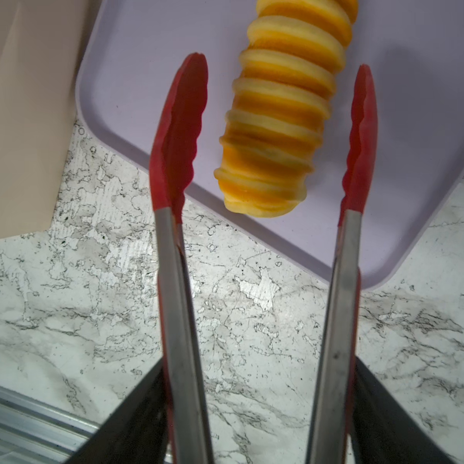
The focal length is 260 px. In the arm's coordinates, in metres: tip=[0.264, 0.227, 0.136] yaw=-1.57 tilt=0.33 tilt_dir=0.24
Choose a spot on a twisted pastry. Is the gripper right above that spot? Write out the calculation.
Twisted pastry: at (293, 57)
Where the gripper would land: (270, 264)
Offset right in the picture ≈ 0.014 m
Offset up in the picture ≈ 0.124 m
Picture right, in the arm's axes = (cos(yaw), sin(yaw)) = (cos(-1.57), sin(-1.57)) = (0.001, -1.000)
Picture up, in the arm's axes = (-sin(yaw), cos(yaw)) = (1.000, 0.001)
Move = offset right · picture right + offset up · picture up = 0.014 · (0.001, -1.000) + 0.124 · (1.000, 0.001) = (0.124, -0.014) m
Goal = tip + move = (0.264, 0.227) + (0.124, -0.014) = (0.388, 0.213) m
Distance to move = √(0.124² + (-0.014)²) = 0.125 m
Lined up (within 0.02 m)? 0.125 ≥ 0.02, so no
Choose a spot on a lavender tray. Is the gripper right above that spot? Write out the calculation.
Lavender tray: at (451, 55)
Where the gripper would land: (270, 264)
Offset right in the picture ≈ 0.123 m
Offset up in the picture ≈ 0.143 m
Picture right, in the arm's axes = (cos(yaw), sin(yaw)) = (cos(-1.57), sin(-1.57)) = (0.001, -1.000)
Picture up, in the arm's axes = (-sin(yaw), cos(yaw)) = (1.000, 0.001)
Move = offset right · picture right + offset up · picture up = 0.123 · (0.001, -1.000) + 0.143 · (1.000, 0.001) = (0.143, -0.123) m
Goal = tip + move = (0.264, 0.227) + (0.143, -0.123) = (0.407, 0.104) m
Distance to move = √(0.143² + (-0.123)²) = 0.189 m
Lined up (within 0.02 m)? 0.189 ≥ 0.02, so no
